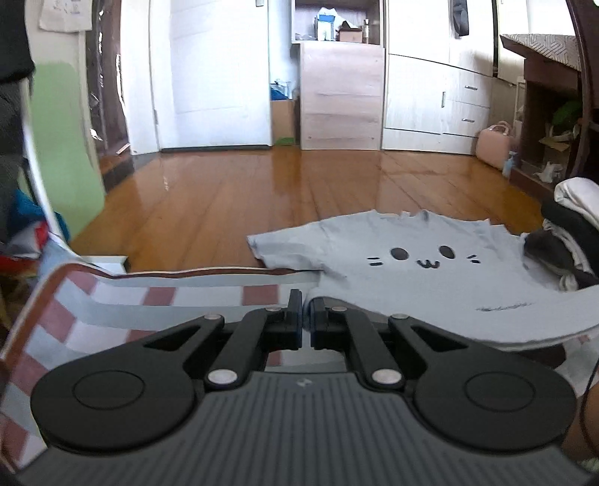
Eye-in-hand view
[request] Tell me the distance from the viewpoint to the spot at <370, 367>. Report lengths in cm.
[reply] 6.3 cm
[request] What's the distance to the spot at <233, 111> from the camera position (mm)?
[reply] 1378 mm
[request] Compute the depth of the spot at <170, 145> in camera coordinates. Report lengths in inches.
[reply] 59.2 in
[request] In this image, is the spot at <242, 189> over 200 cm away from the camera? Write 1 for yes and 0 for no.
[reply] 0
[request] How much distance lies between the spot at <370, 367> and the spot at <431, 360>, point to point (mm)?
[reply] 17 mm
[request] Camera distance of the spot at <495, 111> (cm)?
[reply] 132.8 cm
